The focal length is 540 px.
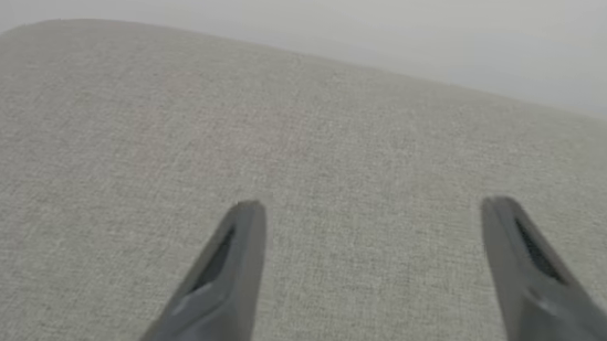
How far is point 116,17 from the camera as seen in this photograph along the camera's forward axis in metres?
0.634

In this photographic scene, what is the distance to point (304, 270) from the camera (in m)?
0.256

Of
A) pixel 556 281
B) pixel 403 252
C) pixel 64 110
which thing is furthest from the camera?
pixel 64 110

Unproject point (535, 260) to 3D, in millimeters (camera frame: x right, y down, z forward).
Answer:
(35, 14, 79)

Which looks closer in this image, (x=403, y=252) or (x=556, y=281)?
(x=556, y=281)

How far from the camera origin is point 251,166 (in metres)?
0.314

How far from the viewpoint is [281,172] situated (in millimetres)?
309

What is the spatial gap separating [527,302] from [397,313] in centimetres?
17.3

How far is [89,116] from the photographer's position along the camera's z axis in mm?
349

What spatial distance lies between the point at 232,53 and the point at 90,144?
142mm

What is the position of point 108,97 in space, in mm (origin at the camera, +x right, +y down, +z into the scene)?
(-125, -48, 368)

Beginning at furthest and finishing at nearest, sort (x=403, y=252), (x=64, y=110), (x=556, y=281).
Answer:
(x=64, y=110) → (x=403, y=252) → (x=556, y=281)

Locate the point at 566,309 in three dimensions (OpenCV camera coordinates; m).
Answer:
(0.034, 0.018, 0.068)

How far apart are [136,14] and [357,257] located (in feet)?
1.562

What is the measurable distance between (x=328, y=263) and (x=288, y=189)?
5.5cm

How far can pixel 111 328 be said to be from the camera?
9.21 inches

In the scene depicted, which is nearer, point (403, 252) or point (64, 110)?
point (403, 252)

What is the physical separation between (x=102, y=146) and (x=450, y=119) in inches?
8.55

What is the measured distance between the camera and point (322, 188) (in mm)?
301

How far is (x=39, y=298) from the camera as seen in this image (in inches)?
9.55

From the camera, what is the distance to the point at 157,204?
287 millimetres

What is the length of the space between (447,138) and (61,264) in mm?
225
